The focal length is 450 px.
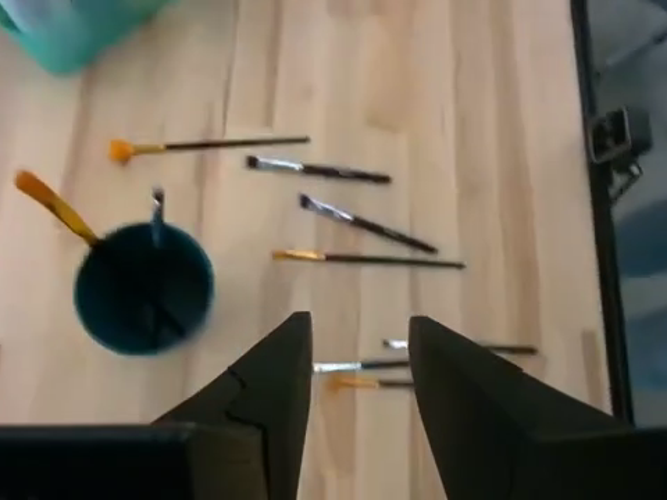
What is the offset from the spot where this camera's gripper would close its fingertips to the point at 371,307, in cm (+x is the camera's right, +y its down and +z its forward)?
(2.6, 3.0, 28.1)

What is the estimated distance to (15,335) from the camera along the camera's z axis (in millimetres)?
341

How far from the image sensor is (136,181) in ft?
1.26

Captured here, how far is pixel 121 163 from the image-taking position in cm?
38.7

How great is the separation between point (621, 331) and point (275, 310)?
12.57 inches

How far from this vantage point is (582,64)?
19.16 inches

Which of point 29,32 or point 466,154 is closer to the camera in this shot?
point 29,32

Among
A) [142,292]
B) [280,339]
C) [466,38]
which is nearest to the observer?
[280,339]

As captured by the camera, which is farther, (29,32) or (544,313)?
(544,313)

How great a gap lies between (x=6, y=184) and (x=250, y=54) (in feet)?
0.80

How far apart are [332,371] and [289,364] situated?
306mm

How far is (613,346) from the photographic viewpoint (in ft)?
1.36

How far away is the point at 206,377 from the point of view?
0.36 metres

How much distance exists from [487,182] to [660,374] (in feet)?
2.57

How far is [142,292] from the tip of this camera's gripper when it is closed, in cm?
27.1

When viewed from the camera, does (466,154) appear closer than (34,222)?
No

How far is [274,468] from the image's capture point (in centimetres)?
6.5

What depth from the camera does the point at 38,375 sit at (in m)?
0.34

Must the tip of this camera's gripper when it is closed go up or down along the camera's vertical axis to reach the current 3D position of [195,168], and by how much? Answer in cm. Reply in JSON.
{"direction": "up", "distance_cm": 9.2}

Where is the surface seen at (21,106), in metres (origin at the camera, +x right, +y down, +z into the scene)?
(-0.274, -0.126, 0.385)

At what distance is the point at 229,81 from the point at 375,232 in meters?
0.20

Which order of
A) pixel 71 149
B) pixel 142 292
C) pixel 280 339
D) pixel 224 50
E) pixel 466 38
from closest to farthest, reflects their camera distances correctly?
1. pixel 280 339
2. pixel 142 292
3. pixel 71 149
4. pixel 224 50
5. pixel 466 38

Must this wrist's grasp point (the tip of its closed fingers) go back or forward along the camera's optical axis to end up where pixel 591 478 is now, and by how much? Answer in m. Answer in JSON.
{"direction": "back", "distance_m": 0.064}

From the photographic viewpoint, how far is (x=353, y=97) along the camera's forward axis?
0.44 metres

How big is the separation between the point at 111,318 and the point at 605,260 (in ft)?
1.42

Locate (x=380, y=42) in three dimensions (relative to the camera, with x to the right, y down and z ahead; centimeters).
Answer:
(4.7, -21.0, 45.7)

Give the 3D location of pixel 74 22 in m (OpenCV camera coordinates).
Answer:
(-0.213, -0.187, 0.362)
